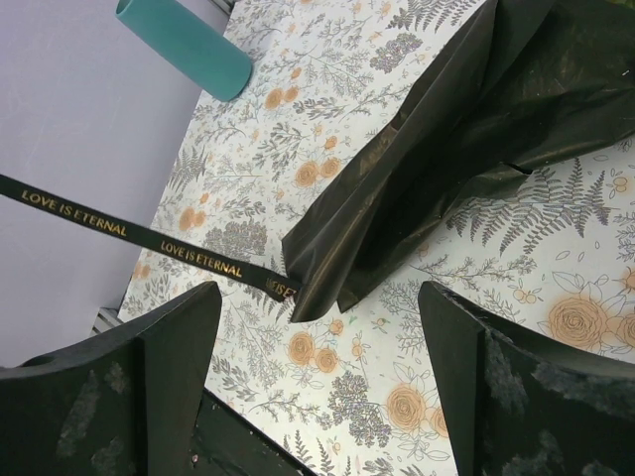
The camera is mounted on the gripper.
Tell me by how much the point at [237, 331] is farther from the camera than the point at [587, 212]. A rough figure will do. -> 22 cm.
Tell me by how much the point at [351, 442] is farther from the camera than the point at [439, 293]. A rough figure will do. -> 27 cm.
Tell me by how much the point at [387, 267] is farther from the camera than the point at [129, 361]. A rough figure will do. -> 32 cm.
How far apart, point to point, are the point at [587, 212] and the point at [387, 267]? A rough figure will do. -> 18 cm.
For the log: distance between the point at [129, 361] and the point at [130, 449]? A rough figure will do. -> 2 cm.
